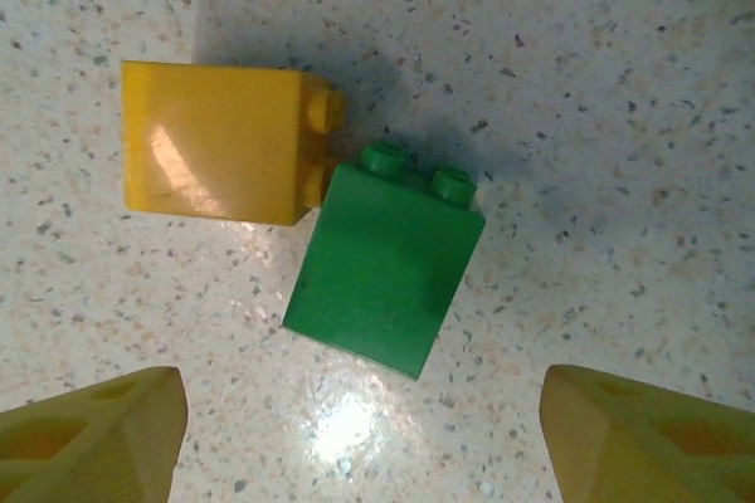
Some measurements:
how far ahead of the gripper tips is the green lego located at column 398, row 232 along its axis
Approx. 18 mm
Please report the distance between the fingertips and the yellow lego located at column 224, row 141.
Approx. 56 mm
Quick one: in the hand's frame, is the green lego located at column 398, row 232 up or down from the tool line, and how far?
Up 24 mm
